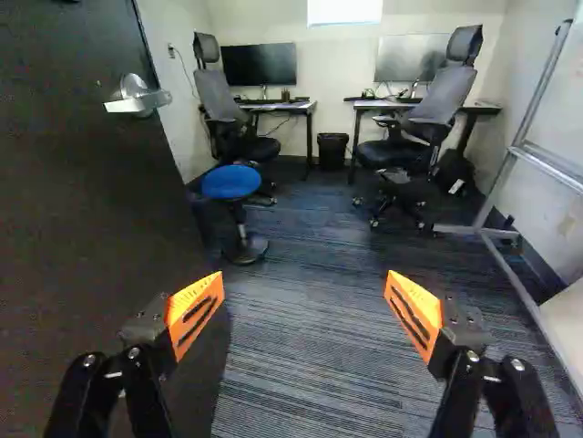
**Question:** Order the blue-topped stool at <231, 182> and the black bin at <332, 150> by distance to the camera: which is closest?
**Answer:** blue-topped stool

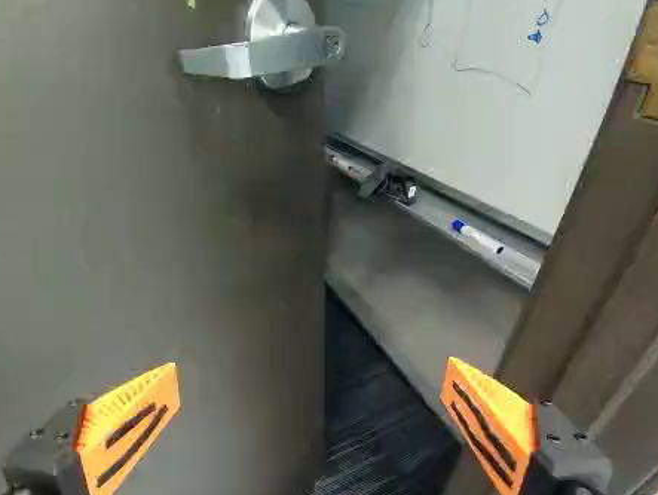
**Question:** Order the door at <40, 214> and the surface at <128, 399> by distance to the camera: which is closest?
**Answer:** surface at <128, 399>

